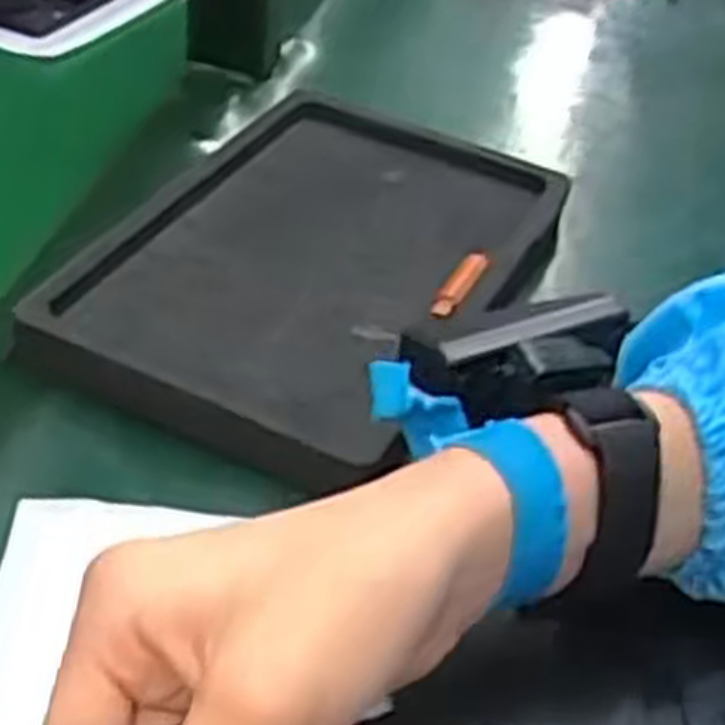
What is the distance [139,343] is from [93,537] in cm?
8.2

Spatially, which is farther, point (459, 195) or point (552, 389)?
point (459, 195)

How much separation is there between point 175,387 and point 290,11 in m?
0.45

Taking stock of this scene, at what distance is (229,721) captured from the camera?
0.881 ft

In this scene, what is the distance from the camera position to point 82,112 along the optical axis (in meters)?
0.72

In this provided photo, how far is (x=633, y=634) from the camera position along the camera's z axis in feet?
1.31

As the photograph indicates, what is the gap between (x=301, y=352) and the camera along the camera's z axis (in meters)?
0.47

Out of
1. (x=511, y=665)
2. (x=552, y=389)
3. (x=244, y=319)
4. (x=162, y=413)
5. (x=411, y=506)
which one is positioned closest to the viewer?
(x=411, y=506)

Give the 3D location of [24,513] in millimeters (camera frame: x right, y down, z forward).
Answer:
(-118, 53, 410)

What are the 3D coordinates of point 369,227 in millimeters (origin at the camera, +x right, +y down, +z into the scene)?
(3, -62, 558)

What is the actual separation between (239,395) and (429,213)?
6.83 inches

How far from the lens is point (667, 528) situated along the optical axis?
36.3 centimetres

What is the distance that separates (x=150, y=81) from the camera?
0.73 m

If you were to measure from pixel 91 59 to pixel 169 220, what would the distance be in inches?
8.79

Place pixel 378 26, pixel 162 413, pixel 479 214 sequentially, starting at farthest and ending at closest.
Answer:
pixel 378 26 → pixel 479 214 → pixel 162 413

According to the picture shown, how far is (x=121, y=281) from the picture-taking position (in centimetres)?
48.8

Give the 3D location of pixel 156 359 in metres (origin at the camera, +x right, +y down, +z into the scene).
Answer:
(-0.078, -0.001, 0.447)

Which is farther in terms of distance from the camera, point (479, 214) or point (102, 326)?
point (479, 214)

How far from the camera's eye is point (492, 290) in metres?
0.52

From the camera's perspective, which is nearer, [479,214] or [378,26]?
[479,214]

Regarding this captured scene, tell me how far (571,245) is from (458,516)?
297mm

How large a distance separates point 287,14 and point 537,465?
1.820 ft

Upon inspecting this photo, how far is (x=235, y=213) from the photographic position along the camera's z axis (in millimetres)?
545
